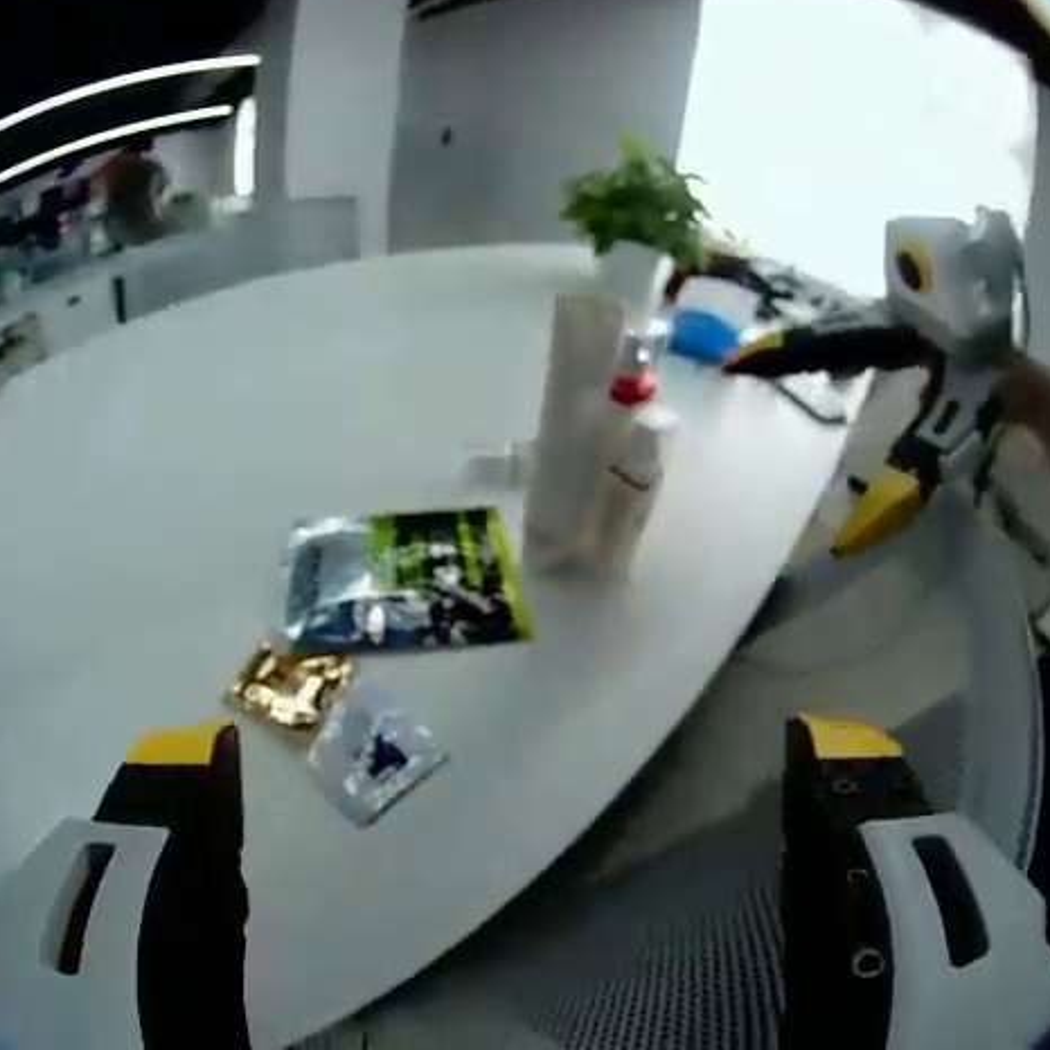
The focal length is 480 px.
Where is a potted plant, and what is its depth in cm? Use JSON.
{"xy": [638, 210], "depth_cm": 82.2}
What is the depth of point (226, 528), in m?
0.331
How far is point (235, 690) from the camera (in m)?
0.235
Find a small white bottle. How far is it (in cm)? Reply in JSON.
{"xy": [634, 476], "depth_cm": 27.5}
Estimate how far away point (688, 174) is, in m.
0.831
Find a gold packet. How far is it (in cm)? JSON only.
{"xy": [287, 690], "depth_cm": 24.1}
